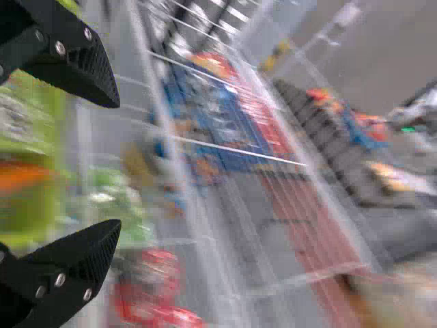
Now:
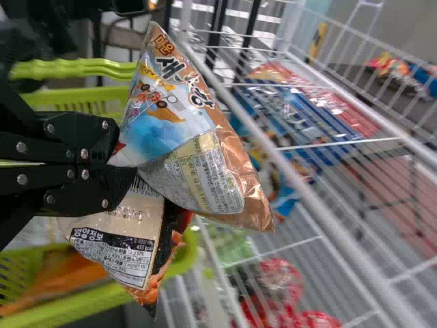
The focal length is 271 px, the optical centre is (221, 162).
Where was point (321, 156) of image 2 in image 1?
[233, 161]
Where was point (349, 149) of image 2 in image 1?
[261, 162]
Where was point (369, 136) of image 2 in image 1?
[281, 156]
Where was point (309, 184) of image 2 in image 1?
[214, 185]
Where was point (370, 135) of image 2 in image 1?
[282, 155]
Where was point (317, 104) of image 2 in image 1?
[245, 110]
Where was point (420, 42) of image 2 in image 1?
[353, 91]
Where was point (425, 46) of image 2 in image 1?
[354, 95]
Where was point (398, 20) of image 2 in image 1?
[342, 64]
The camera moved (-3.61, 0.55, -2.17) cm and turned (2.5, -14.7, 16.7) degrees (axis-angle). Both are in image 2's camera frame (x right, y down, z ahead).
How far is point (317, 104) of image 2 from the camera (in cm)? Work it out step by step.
Match in image 1: (245, 110)
Lens distortion: small
Without the rotation = (245, 110) rotated by (-2.5, 14.7, -16.7) degrees = (301, 105)
Disparity in x = 301 − 317 = -16 px
Pixels from centre = 301 − 221 = 80 px
Depth = (focal length × move right − pixels from centre × move ahead) ÷ disparity = (271 × (-3.61) − 80 × (-2.17)) ÷ (-16) = (-978.31 − (-173.6)) ÷ (-16) = -804.71 ÷ (-16) = 50.3 cm
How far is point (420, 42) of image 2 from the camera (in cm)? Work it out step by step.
Match in image 1: (353, 91)
Lens distortion: small
Without the rotation = (353, 91) rotated by (-2.5, 14.7, -16.7) degrees = (419, 42)
Disparity in x = 419 − 420 = -1 px, too small to triangulate
Estimated depth ≈ 156.9 cm
